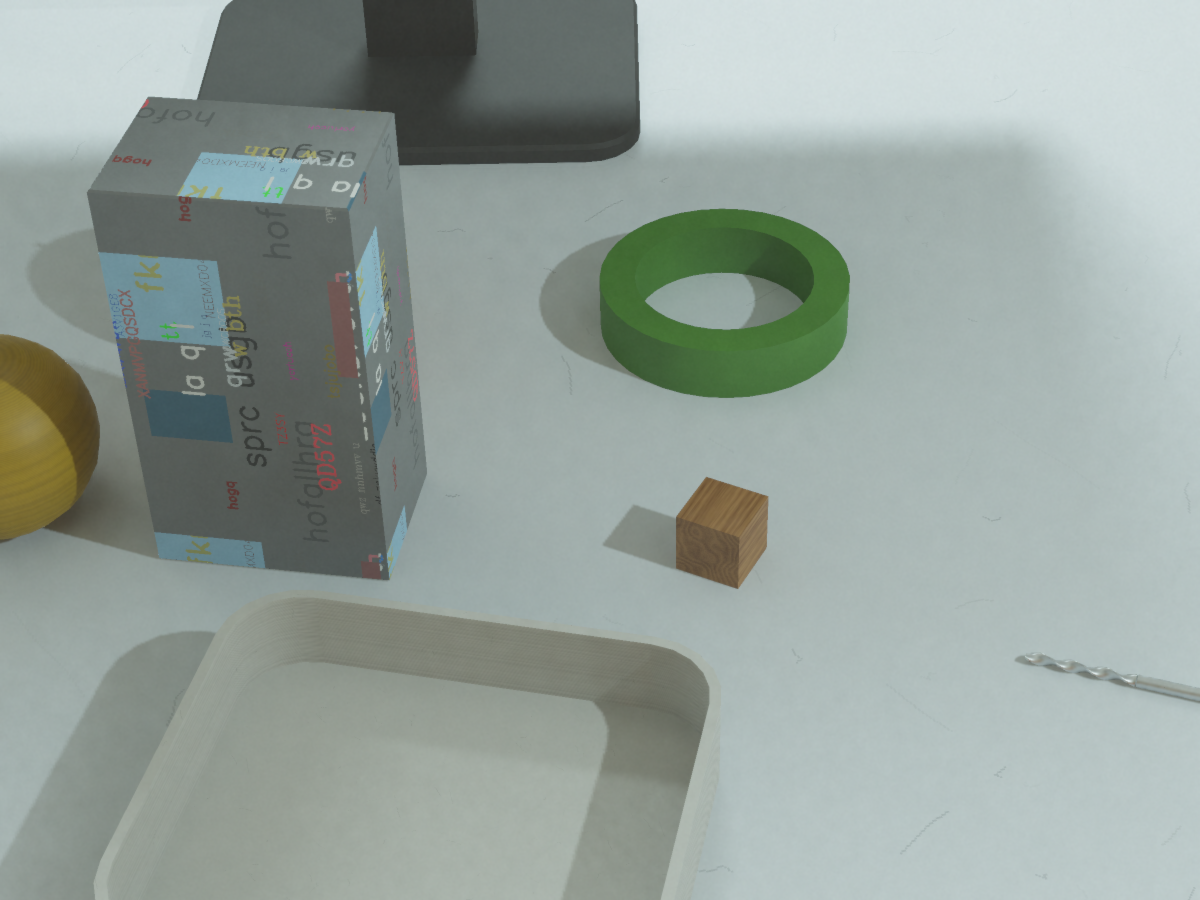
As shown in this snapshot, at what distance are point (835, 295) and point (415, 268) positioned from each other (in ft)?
0.63

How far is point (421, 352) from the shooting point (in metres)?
0.93

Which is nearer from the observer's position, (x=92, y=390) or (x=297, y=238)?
(x=297, y=238)

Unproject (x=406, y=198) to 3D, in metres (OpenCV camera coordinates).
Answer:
(-0.091, -0.118, 1.023)

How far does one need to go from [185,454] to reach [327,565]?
0.07 metres

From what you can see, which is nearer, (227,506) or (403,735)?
(403,735)

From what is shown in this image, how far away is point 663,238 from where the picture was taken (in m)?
0.95

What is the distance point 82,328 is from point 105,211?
0.747 ft

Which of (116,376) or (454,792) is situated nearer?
(454,792)

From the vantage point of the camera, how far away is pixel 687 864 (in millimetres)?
677

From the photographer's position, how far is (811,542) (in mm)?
829

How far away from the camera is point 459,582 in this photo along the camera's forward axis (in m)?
0.81

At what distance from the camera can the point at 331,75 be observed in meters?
1.09

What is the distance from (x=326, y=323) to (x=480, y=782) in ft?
0.54

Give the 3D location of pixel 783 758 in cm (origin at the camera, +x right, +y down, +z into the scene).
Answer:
(6.3, 10.5, 74.3)

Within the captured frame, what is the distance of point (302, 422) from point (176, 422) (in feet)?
0.16

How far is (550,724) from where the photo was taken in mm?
754

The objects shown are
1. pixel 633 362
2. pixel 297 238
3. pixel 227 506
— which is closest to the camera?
pixel 297 238

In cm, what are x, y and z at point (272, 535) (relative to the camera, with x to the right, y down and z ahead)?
(-12.2, 3.2, 81.1)

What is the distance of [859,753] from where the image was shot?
29.30 inches

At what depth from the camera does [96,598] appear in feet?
2.67

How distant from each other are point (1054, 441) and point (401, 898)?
13.24 inches

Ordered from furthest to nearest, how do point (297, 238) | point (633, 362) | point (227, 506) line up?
point (633, 362)
point (227, 506)
point (297, 238)
